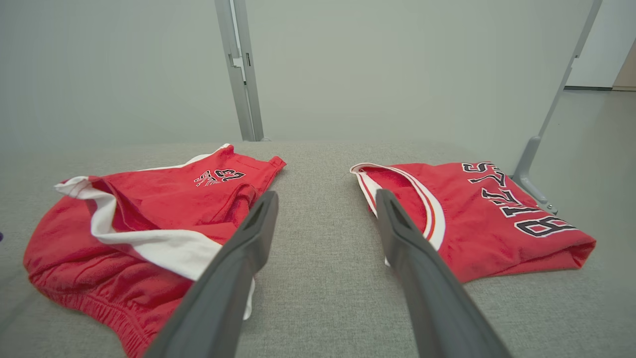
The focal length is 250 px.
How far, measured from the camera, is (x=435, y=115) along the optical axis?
2.603ft

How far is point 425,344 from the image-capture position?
0.06 metres

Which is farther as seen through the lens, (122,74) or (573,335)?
(122,74)

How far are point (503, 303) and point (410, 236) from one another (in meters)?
0.20

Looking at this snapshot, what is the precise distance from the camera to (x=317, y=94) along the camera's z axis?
762 mm

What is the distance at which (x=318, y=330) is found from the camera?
0.19m

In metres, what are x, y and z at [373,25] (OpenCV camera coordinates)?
(0.158, -0.420, 0.662)

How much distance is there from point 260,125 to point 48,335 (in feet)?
2.30

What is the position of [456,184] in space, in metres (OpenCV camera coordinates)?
(0.172, 0.007, 0.298)

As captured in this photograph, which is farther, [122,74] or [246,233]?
[122,74]

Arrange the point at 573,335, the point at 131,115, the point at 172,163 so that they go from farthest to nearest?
the point at 131,115
the point at 172,163
the point at 573,335

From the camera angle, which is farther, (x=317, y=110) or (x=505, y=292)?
(x=317, y=110)

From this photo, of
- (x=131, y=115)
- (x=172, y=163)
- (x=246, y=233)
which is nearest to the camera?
(x=246, y=233)

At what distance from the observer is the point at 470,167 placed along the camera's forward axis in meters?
0.34

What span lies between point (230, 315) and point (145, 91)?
89.9 centimetres

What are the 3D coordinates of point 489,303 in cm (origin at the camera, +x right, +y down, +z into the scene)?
(14.8, 10.6, 20.5)

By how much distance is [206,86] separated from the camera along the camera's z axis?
2.426 feet

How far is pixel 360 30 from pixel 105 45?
0.72m

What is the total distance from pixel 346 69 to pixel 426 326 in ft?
2.48

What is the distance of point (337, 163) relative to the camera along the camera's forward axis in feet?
1.31

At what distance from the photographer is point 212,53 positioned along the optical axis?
694 millimetres

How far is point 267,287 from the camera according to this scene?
218 millimetres

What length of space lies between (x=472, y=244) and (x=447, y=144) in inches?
12.36
